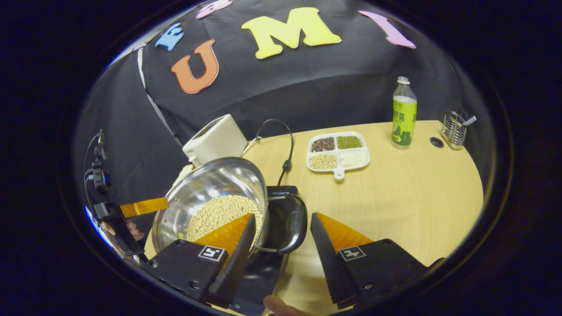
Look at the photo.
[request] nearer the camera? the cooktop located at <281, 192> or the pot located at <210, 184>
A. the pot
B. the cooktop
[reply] B.
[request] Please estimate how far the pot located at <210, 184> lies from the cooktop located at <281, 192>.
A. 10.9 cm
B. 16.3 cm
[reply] B.
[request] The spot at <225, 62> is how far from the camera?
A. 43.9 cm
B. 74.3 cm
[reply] A.
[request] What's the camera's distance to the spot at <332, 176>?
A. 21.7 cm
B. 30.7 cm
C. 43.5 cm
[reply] B.
